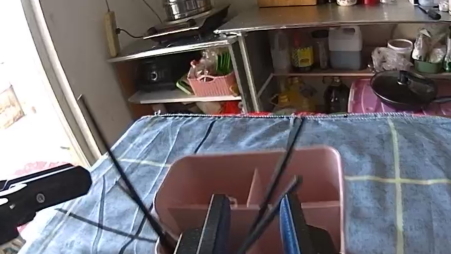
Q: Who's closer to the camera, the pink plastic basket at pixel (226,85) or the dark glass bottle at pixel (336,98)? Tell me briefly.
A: Looks like the pink plastic basket.
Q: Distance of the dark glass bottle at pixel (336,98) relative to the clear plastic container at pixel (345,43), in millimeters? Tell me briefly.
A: Looks like 313 mm.
